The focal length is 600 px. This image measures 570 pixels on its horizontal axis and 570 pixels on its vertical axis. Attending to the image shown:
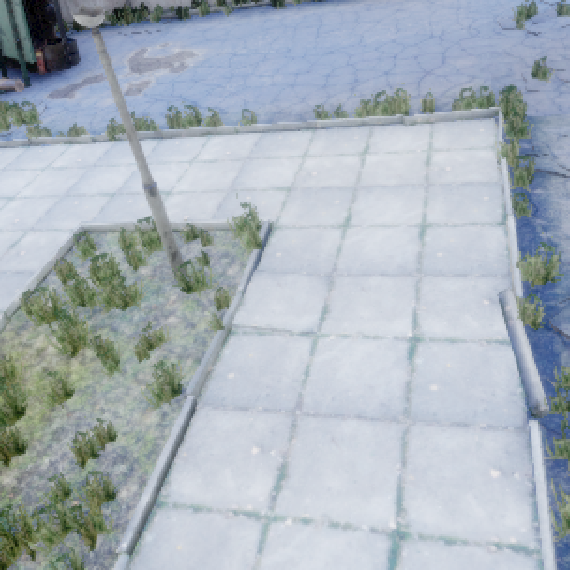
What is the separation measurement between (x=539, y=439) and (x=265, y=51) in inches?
473

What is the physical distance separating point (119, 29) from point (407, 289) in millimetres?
16225

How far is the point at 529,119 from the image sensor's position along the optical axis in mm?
9241

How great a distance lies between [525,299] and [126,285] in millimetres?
4764

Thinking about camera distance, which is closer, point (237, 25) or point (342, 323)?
point (342, 323)

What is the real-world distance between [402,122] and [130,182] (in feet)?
15.4

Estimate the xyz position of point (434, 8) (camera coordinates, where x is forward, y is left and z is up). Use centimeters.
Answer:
(1467, -384, 715)

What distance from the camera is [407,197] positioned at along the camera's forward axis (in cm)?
814

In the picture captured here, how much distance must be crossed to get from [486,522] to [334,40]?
12184 mm

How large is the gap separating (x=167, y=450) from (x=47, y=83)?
13087 millimetres

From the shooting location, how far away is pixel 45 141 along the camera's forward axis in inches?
470

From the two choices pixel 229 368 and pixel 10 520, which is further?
pixel 229 368

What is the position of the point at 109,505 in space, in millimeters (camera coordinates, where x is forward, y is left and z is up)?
(5349, 1480, -1826)

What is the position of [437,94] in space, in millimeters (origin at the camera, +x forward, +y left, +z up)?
(10556, -2787, 3500)

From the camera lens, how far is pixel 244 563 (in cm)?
475

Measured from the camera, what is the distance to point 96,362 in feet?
22.1

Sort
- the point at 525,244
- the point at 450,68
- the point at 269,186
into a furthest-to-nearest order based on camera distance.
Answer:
1. the point at 450,68
2. the point at 269,186
3. the point at 525,244

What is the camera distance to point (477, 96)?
10.2 metres

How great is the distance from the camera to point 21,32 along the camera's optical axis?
14584mm

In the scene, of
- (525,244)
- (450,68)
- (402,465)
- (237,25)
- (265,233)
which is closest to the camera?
(402,465)

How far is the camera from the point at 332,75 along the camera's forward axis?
12.2m

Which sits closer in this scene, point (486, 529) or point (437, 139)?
point (486, 529)

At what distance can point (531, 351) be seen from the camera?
221 inches
